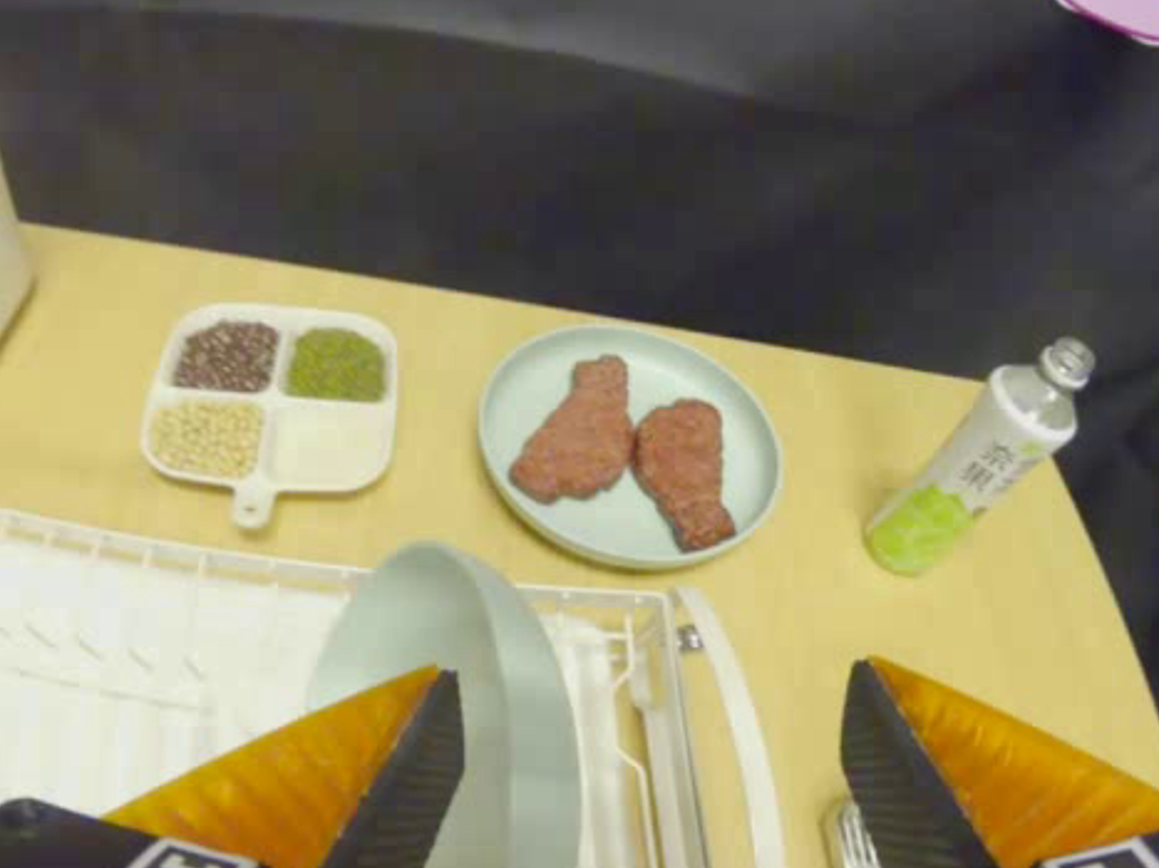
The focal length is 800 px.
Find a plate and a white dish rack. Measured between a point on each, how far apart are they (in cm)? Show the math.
Plate: pixel (606, 527), depth ≈ 48.3 cm
White dish rack: pixel (78, 655), depth ≈ 29.8 cm
Difference across the image ≈ 26.7 cm
Depth difference = 48.3 - 29.8 = 18.5 cm
Total distance = sqrt(difference across the image^2 + depth difference^2) = sqrt(26.7^2 + 18.5^2) = 32.5 cm
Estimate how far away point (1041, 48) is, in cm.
57.1
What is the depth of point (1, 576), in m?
0.307
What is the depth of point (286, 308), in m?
0.558
